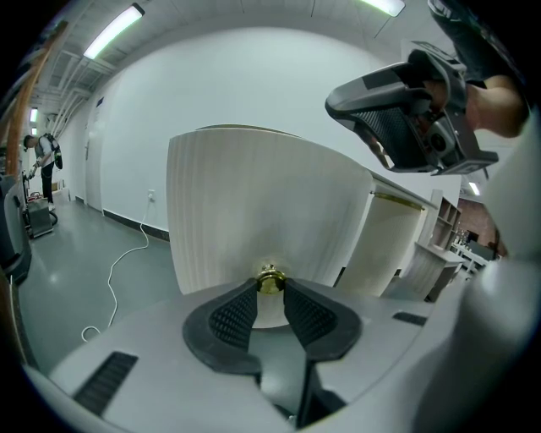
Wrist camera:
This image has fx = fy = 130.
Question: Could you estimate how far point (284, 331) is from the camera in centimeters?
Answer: 60.2 cm

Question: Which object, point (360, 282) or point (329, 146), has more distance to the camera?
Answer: point (329, 146)

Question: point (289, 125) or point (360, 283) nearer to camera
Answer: point (360, 283)

